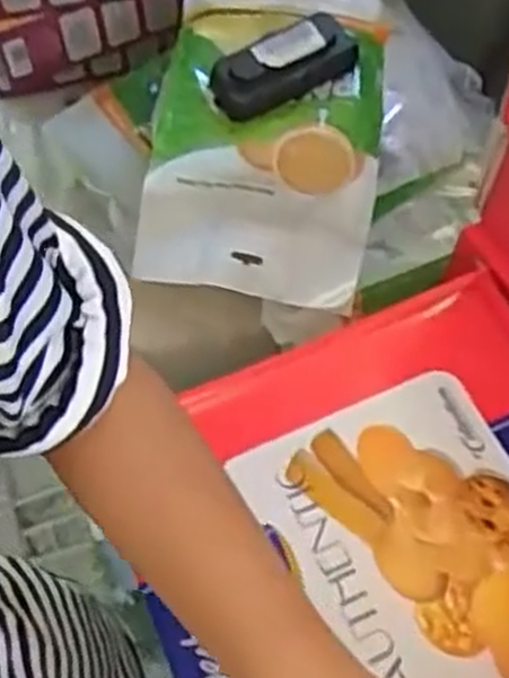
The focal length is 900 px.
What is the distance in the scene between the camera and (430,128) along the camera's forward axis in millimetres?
837

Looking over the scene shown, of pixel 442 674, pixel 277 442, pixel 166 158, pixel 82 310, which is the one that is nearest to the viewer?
pixel 82 310

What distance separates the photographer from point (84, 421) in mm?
370

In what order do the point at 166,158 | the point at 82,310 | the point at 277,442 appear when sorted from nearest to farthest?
the point at 82,310, the point at 277,442, the point at 166,158

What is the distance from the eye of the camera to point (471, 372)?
53.0 centimetres

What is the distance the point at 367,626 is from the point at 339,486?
0.07m

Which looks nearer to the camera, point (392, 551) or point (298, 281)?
point (392, 551)

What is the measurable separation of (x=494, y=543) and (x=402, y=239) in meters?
0.26

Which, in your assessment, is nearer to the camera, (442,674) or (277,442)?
(442,674)

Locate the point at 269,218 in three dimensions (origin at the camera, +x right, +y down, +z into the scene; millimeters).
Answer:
(10, -86, 634)

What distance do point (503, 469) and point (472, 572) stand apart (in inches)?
2.47

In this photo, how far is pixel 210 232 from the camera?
0.63 meters

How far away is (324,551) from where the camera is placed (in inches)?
19.05

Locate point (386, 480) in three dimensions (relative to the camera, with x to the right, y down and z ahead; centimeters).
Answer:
(7.2, 7.7, 49.8)

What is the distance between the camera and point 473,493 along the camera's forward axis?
49.6 centimetres

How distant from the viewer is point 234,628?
373mm

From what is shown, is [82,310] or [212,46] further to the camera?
[212,46]

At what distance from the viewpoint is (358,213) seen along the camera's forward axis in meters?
0.64

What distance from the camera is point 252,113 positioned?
642 millimetres

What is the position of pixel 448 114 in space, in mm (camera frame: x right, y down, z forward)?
(182, -211, 839)

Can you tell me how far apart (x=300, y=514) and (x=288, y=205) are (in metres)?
0.24

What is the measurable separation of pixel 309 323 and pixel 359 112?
6.21 inches

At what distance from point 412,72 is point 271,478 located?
0.50 metres
